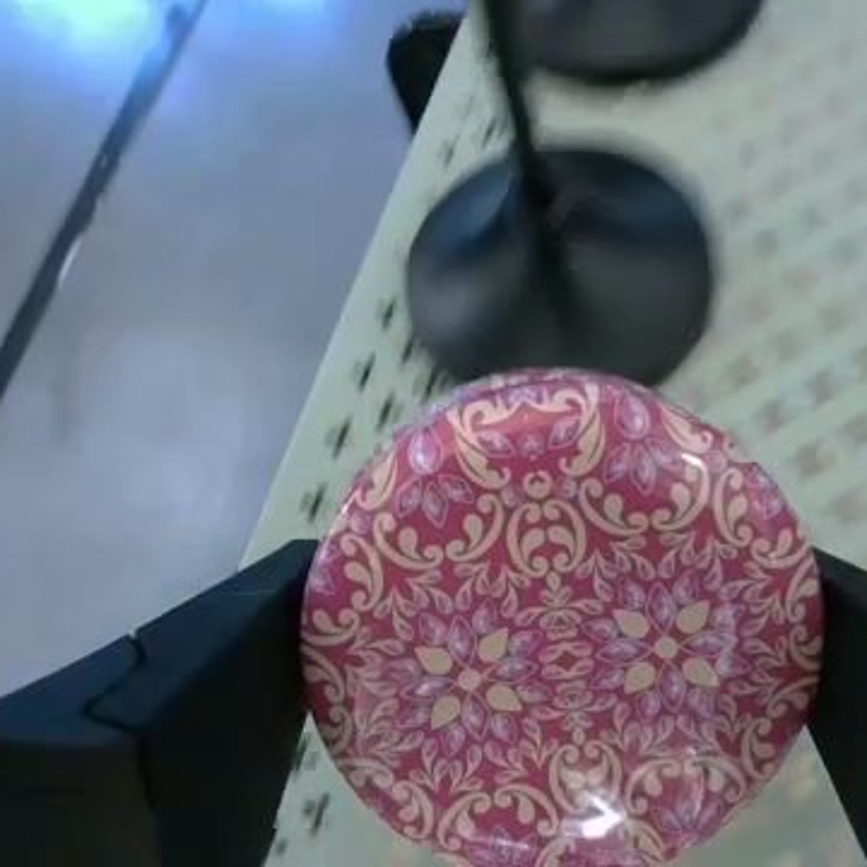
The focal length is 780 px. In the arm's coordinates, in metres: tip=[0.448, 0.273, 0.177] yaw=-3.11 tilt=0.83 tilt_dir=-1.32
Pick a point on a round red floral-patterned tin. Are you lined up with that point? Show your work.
Round red floral-patterned tin: at (562, 620)
Where the gripper would land, going straight down: (549, 577)
Offset right in the picture ≈ 0.004 m
Offset up in the picture ≈ -0.011 m
Picture right, in the arm's axes = (cos(yaw), sin(yaw)) = (cos(-3.11), sin(-3.11)) = (-1.000, -0.032)
Picture up, in the arm's axes = (-sin(yaw), cos(yaw)) = (0.032, -1.000)
Move = offset right × picture right + offset up × picture up = 0.004 × (-1.000, -0.032) + (-0.011) × (0.032, -1.000) = (-0.004, 0.011) m
Goal = tip + move = (0.448, 0.273) + (-0.004, 0.011) = (0.444, 0.284) m
Length of the move = √((-0.004)² + 0.011²) = 0.012 m
Lined up (within 0.02 m)? 0.012 < 0.02, so yes
